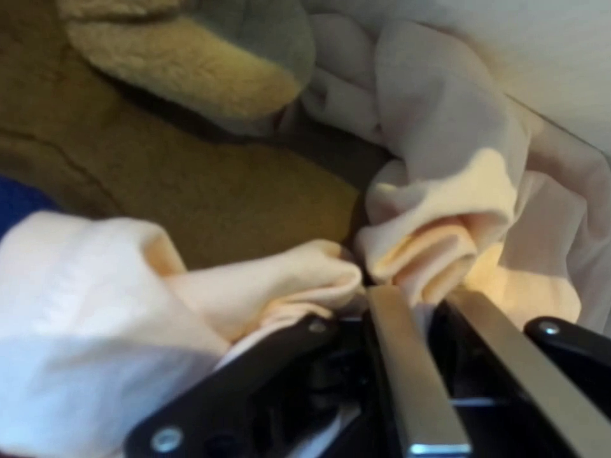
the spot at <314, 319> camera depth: 0.118 m
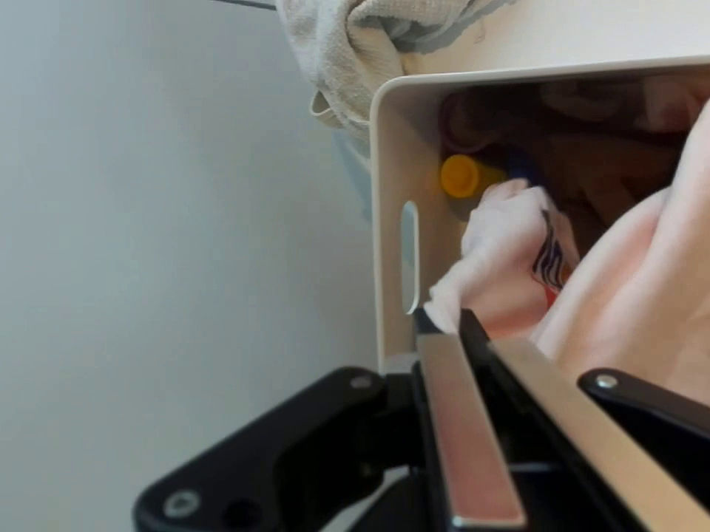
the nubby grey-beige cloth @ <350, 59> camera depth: 0.483 m
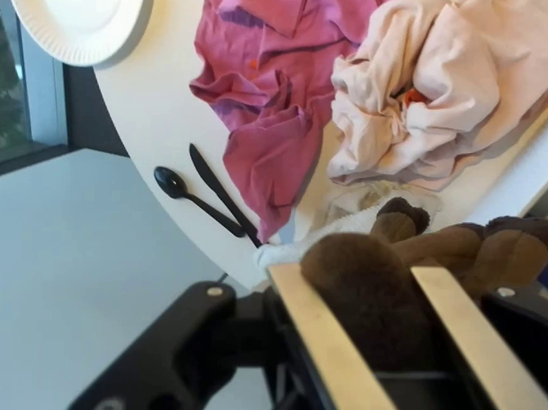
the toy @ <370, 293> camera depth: 0.121 m
